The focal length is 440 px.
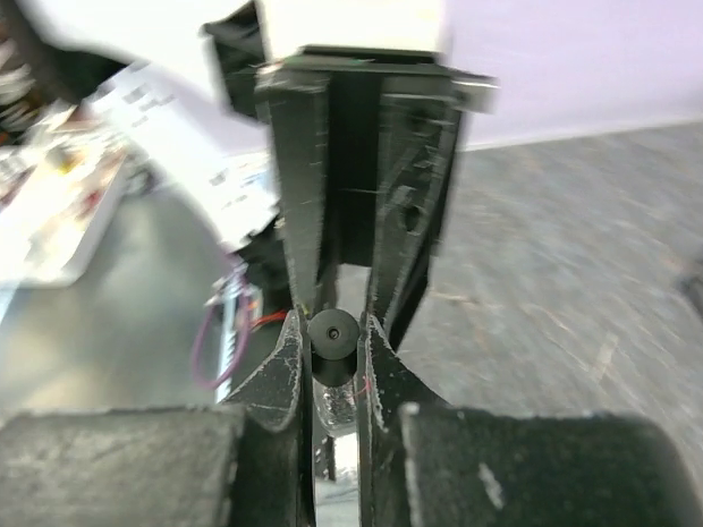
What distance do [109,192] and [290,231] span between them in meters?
0.683

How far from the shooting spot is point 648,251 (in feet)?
1.887

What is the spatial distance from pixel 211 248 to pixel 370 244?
1.673 feet

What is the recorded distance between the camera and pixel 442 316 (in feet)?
1.813

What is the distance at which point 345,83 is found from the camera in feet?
0.482

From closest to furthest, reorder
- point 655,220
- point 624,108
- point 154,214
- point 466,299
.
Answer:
point 466,299 < point 655,220 < point 154,214 < point 624,108

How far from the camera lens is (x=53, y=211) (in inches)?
26.26

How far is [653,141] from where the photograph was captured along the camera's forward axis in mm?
694

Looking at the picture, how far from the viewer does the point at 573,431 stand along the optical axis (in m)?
0.034

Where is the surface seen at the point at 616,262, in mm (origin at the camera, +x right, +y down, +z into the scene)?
(341, -1, 571)

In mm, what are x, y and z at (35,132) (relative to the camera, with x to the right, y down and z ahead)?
(-647, -269, 890)

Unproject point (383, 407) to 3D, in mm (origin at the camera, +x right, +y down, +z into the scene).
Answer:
(6, 25, 76)

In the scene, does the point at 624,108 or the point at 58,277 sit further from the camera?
the point at 624,108

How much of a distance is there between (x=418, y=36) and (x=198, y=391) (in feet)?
1.601

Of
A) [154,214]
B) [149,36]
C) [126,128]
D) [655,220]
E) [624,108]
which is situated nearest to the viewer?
[149,36]

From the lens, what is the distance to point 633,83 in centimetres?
72.9

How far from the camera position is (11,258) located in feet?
2.151

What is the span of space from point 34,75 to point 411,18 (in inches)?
15.06

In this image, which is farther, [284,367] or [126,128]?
[126,128]

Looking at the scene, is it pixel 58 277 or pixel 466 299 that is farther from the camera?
pixel 58 277

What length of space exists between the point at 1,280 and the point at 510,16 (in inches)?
33.54

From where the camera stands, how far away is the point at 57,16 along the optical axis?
32.7 centimetres

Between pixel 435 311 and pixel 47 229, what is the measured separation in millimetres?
577
